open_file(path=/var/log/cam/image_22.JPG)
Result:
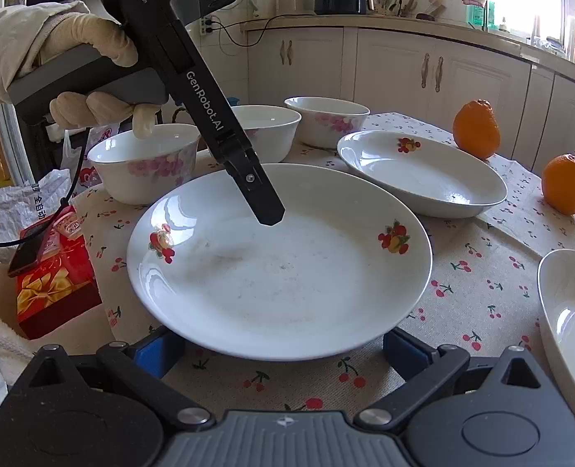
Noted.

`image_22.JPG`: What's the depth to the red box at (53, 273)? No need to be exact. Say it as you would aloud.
Three hundred seventy-eight millimetres
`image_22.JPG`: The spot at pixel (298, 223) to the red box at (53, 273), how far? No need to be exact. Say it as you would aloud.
Four hundred eight millimetres
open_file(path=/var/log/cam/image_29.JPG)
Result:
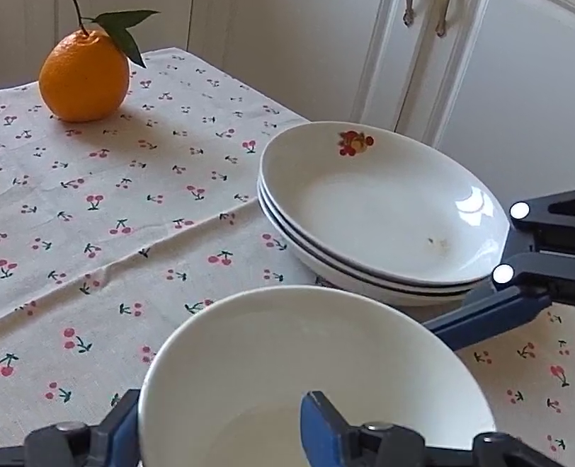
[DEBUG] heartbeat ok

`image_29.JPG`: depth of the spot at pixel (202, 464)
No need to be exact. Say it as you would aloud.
One hundred fifty-eight millimetres
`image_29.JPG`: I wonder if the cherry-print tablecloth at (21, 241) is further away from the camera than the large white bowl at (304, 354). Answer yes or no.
Yes
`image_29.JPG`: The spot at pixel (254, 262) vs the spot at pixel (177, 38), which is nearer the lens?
The spot at pixel (254, 262)
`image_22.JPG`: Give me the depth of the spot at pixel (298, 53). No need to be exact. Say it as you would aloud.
One thousand four hundred thirty-four millimetres
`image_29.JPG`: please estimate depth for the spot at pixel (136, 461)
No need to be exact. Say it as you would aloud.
One hundred twenty-one millimetres
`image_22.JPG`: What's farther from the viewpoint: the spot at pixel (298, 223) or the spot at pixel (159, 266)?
The spot at pixel (298, 223)
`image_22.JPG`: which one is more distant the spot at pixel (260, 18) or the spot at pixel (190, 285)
The spot at pixel (260, 18)
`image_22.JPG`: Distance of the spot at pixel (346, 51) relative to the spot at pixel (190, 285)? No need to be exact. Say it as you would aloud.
One thousand three hundred ninety-one millimetres
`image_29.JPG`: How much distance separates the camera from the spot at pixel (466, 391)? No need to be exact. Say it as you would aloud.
One hundred sixty-seven millimetres
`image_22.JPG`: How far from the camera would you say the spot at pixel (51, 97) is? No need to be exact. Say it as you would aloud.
One hundred fifty-four millimetres
